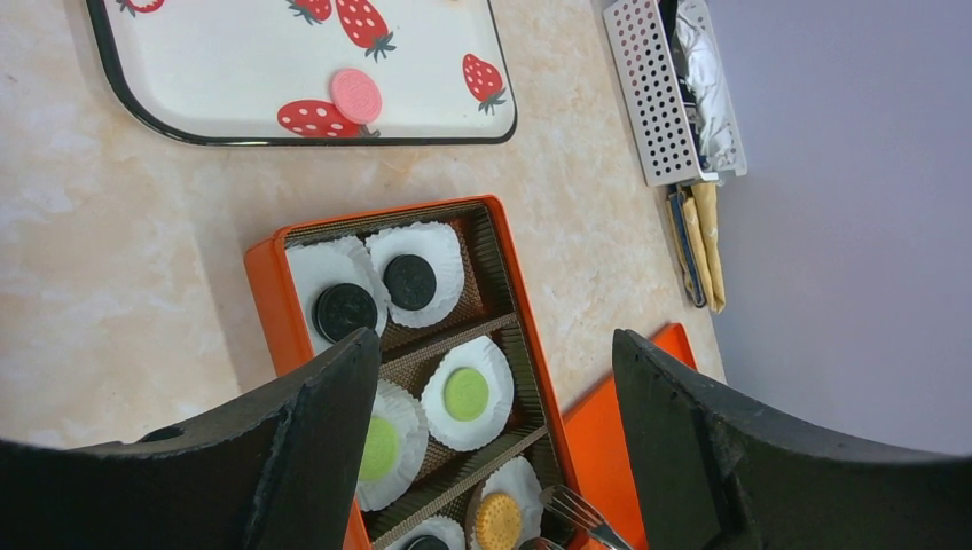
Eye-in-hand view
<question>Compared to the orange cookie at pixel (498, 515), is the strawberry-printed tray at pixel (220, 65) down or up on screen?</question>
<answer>up</answer>
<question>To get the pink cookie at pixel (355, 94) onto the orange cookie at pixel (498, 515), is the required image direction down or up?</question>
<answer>down</answer>
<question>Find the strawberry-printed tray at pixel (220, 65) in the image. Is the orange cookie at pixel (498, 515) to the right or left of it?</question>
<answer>right</answer>
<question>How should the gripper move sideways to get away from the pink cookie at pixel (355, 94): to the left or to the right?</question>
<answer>right</answer>
